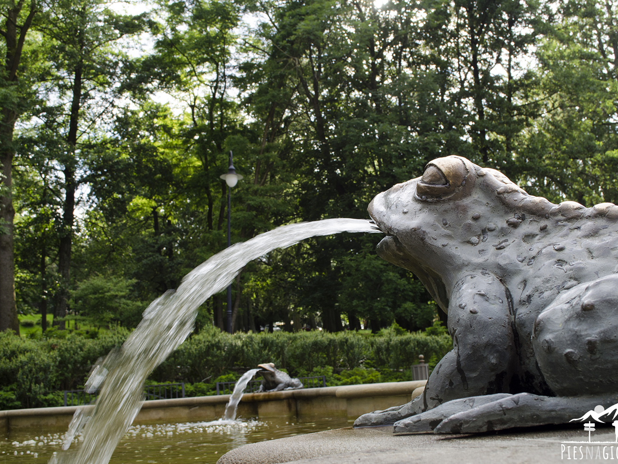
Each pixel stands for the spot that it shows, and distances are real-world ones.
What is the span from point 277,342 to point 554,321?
13.7m

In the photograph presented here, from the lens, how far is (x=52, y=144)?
2363cm

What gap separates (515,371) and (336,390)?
226 inches

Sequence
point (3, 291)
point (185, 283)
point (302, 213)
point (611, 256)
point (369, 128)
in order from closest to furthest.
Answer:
point (611, 256) < point (185, 283) < point (3, 291) < point (369, 128) < point (302, 213)

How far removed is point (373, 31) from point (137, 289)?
17.1 metres

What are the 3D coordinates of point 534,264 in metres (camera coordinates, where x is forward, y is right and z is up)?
(2.47, 1.03, -0.15)

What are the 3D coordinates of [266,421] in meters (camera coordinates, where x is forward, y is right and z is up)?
(8.11, -0.64, -2.81)

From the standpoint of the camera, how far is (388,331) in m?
17.6

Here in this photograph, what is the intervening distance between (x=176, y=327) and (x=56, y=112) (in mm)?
24845

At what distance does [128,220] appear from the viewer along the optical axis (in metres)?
32.4

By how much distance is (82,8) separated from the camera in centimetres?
2383

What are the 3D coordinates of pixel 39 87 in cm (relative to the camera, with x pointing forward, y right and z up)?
(2567, -1262, 675)

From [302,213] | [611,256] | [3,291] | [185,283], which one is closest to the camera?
[611,256]

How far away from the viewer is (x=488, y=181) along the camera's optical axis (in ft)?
9.17

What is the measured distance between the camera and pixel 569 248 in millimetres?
2416

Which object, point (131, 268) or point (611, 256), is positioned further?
point (131, 268)

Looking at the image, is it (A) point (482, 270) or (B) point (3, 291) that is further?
(B) point (3, 291)

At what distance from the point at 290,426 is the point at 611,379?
5.48 meters

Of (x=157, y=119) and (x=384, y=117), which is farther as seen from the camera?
(x=157, y=119)

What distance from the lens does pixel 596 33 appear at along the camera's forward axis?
28.9m

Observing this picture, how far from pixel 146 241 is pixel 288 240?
85.1 feet

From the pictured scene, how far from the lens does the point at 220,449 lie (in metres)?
5.27

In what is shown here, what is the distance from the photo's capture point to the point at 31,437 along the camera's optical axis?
7.95 m
